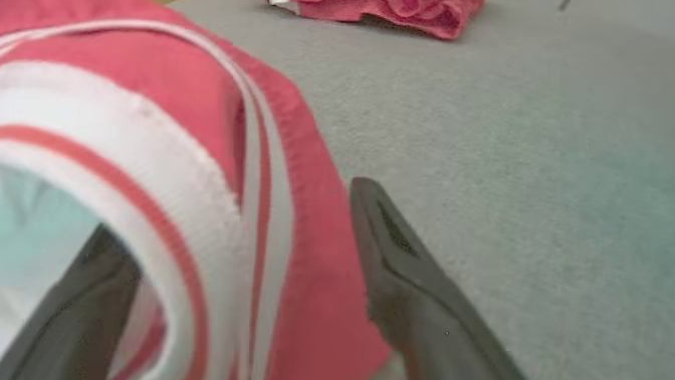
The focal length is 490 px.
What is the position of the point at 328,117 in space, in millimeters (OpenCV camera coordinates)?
(-5, -37, 250)

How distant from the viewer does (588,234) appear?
210 millimetres

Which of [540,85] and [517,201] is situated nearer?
[517,201]

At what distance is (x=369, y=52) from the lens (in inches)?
12.98

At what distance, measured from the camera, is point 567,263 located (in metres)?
0.19

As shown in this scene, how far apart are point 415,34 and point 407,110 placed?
0.13 meters

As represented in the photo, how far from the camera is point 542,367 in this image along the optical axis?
0.513 feet

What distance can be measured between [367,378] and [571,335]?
71 millimetres

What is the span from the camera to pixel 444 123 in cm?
26.1

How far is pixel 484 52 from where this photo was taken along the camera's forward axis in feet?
1.15

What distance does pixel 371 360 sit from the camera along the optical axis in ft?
0.45

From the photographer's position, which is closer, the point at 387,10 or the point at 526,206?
the point at 526,206

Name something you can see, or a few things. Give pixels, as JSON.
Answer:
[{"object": "striped hem", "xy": [169, 195]}, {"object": "garment", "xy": [7, 23]}]

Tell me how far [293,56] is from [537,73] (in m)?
0.15

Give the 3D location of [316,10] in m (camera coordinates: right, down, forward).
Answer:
(-0.015, -0.136, 0.368)

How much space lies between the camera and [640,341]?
0.17m
